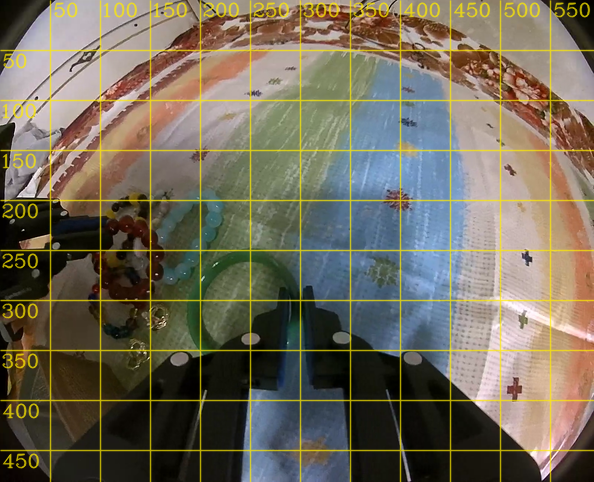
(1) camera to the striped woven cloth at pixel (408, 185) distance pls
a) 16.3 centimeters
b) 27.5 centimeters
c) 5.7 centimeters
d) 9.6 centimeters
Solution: a
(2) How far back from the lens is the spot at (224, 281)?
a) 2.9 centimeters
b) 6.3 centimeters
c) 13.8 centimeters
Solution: c
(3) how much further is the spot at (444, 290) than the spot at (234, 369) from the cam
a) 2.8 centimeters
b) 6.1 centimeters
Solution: b
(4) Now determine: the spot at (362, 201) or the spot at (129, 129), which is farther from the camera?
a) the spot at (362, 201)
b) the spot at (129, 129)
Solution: b
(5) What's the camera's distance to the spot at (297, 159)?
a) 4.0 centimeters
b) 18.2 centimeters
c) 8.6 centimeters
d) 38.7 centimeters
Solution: b
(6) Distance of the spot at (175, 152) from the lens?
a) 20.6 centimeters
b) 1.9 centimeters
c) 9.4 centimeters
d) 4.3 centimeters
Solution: a
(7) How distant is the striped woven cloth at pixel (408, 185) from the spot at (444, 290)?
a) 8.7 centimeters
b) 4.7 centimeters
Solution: a
